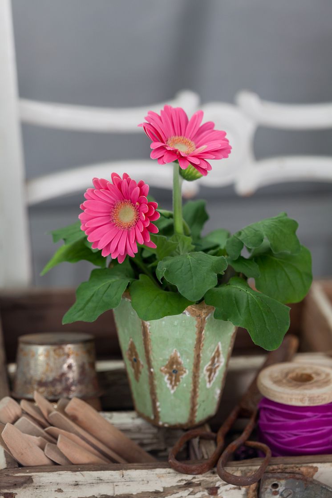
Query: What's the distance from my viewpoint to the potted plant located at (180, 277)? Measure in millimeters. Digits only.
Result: 633
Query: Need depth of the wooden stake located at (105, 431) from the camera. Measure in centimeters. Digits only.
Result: 71.1
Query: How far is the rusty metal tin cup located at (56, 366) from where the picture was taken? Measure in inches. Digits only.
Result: 29.8
